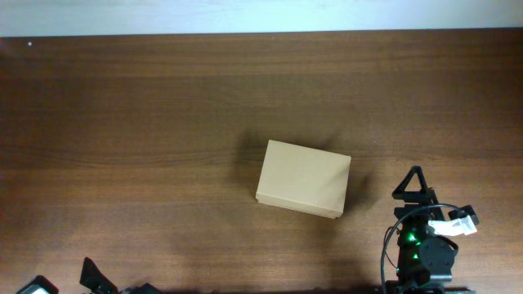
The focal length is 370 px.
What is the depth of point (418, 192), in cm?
68.8
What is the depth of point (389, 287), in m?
0.713
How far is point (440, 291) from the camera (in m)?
0.647
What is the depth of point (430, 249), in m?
0.596
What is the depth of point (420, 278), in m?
0.612
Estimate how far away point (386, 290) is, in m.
0.711
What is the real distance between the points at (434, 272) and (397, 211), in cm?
14.2
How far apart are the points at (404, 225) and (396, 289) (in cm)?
11.9
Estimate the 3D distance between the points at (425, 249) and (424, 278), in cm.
4.6
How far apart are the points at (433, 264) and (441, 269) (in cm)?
1.3
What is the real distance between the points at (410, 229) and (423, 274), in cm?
10.8
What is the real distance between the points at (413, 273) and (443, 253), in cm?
6.8
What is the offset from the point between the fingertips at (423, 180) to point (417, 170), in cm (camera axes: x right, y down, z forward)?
-2.9, -2.2, -3.8
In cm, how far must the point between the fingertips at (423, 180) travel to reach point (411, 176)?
5.8
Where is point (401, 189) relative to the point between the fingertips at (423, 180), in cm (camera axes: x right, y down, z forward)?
-6.5, 1.3, -5.2
